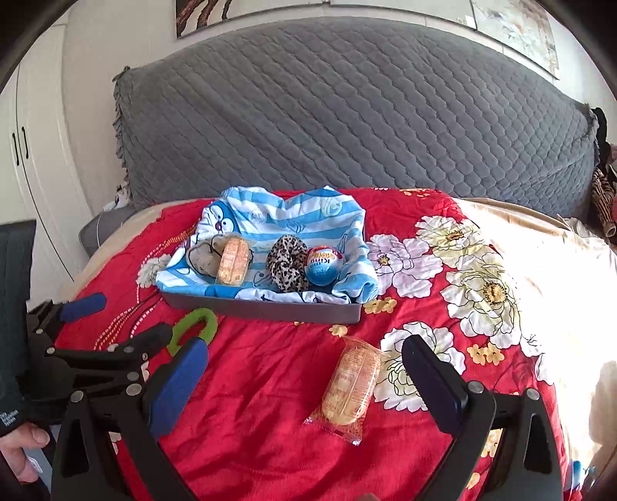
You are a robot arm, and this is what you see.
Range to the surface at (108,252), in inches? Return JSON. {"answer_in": 19.2}
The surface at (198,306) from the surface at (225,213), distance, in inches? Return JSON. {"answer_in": 8.4}
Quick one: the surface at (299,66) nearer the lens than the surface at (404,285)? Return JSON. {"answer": false}
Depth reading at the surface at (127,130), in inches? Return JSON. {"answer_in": 22.9}
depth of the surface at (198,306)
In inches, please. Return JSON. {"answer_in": 12.6}
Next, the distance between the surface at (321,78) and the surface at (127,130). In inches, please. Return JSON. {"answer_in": 28.4}
